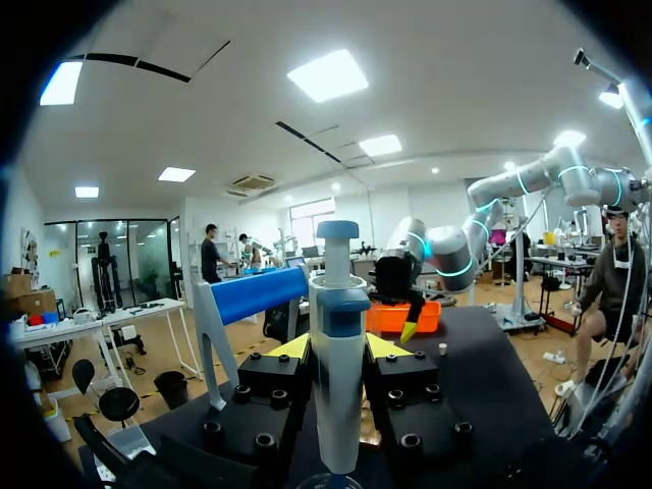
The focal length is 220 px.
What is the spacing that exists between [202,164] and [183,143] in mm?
788

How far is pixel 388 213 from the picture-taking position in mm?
5414

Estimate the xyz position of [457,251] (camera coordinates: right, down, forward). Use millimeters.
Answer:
(270, -8, 425)

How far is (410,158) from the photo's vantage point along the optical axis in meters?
3.614

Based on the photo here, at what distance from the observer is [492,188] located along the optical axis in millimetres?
595

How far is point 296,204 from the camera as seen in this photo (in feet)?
19.805

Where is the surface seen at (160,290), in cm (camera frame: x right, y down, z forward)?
(-471.5, 97.3, 434.8)

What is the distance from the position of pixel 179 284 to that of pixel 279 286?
20.215 feet

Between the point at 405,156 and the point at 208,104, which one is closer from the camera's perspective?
the point at 208,104

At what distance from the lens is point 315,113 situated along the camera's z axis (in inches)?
84.48

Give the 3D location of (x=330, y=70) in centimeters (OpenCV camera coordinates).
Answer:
(-4.5, -158.7, 136.2)

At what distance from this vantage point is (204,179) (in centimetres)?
346.1

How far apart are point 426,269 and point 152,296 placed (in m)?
6.207

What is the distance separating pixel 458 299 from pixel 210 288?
3.632 metres

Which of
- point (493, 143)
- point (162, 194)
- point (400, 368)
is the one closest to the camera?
point (400, 368)

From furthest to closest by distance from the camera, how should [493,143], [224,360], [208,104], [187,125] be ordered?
[493,143] → [187,125] → [208,104] → [224,360]

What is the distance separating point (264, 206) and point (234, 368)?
6064mm

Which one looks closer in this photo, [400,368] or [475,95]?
[400,368]

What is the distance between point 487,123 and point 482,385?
11.161 feet

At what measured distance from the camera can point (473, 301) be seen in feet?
5.932

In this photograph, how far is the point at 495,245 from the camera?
410.0 cm

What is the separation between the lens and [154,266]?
4242mm

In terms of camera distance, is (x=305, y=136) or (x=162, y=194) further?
(x=162, y=194)
